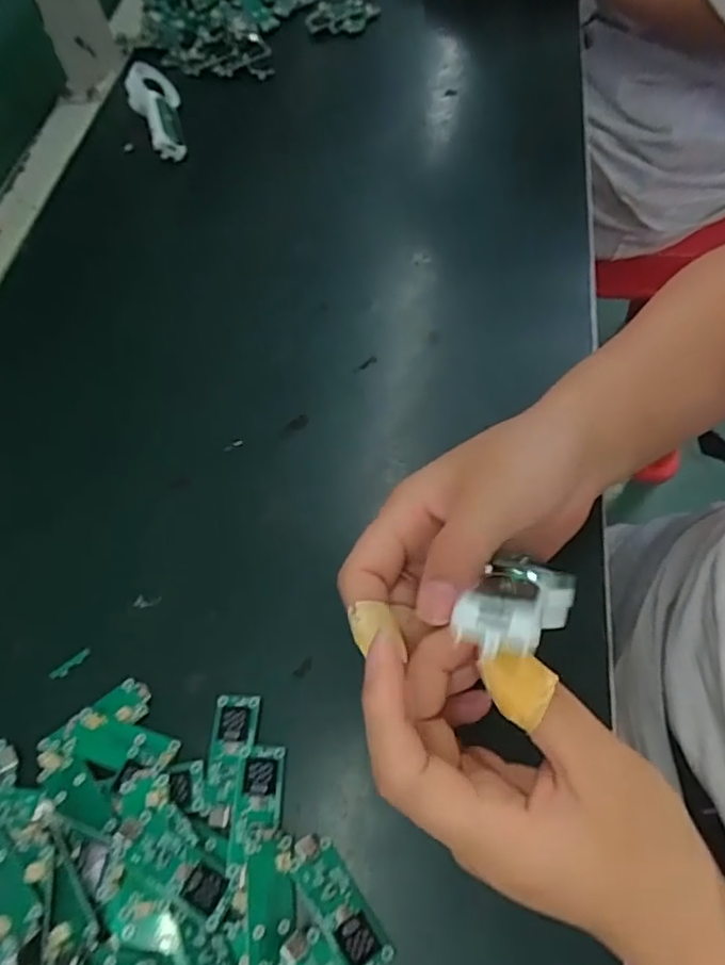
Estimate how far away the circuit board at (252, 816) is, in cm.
26.4
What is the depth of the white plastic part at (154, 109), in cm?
50.3
